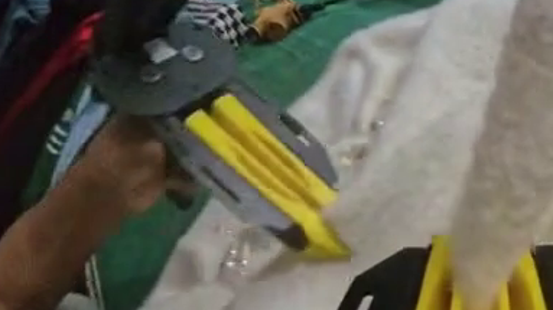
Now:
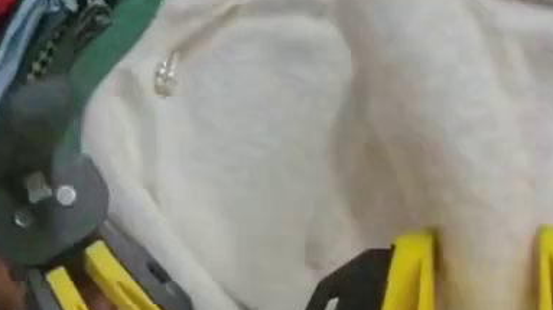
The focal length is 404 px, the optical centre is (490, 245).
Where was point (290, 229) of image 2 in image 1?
out of view
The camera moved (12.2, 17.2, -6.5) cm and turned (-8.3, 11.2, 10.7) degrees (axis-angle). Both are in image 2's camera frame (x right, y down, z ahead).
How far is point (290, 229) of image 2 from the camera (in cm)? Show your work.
Same point in image 1: out of view, so can't triangulate
Depth ≈ 29.1 cm
